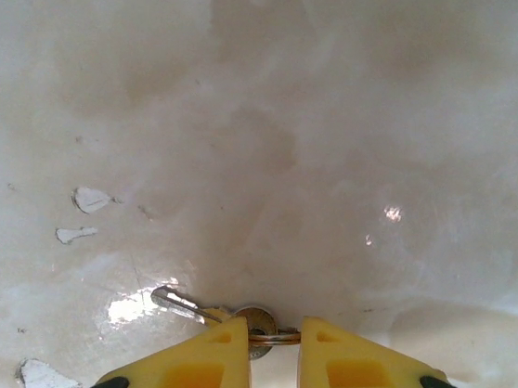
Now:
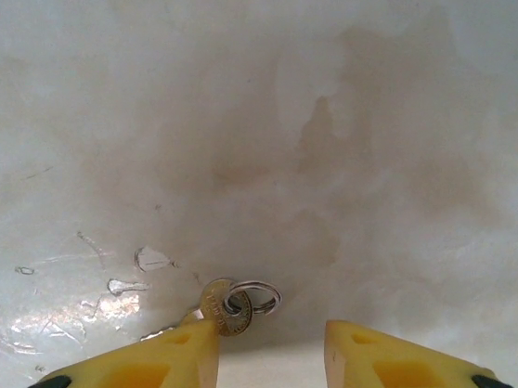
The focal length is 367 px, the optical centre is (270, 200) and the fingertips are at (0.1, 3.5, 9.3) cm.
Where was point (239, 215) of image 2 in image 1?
[169, 129]
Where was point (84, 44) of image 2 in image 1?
out of view
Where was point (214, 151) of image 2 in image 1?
[119, 60]
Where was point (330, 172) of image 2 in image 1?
[260, 52]
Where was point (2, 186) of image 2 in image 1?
out of view
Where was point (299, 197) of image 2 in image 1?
[231, 92]
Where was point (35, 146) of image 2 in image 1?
out of view
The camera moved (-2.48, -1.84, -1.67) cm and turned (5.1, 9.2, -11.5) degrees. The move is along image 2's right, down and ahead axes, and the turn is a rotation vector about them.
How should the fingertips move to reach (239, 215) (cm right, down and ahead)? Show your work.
Same point in image 1: (169, 129)
Lens distortion: small
Corrected for the turn = (169, 129) rotated by (-5.1, -9.2, 11.5) degrees = (119, 134)
Shift in x = 119 - 239 = -120 px
Pixels from centre = 119 - 270 = -151 px
Depth = (focal length * move right - pixels from centre * move ahead) / shift = (367 * (-2.48) - (-151) * (-1.67)) / (-120) = (-910.16 - 252.17) / (-120) = -1162.33 / (-120) = 9.7 cm
Right of the camera = (x - centre x) * depth / focal length = (239 - 270) * 9.7 / 367 = -0.8 cm
Down from the camera = (y - centre y) * depth / focal length = (215 - 200) * 9.7 / 367 = 0.4 cm
From the fingertips = (right, down, depth) - fingertips = (-0.8, 0.4, 9.7) - (0.1, 3.5, 9.3) = (-0.9, -3.1, 0.4) cm
Between the fingers? no
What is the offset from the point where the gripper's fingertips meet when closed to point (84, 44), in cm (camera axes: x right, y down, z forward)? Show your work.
Same point in image 1: out of view, so can't triangulate
Depth by eye ~ 8.3 cm
Right of the camera = (x - centre x) * depth / focal length = (84 - 270) * 8.3 / 367 = -4.2 cm
Down from the camera = (y - centre y) * depth / focal length = (44 - 200) * 8.3 / 367 = -3.5 cm
From the fingertips = (right, down, depth) - fingertips = (-4.2, -3.5, 8.3) - (0.1, 3.5, 9.3) = (-4.3, -7.0, -1.0) cm
Between the fingers? no
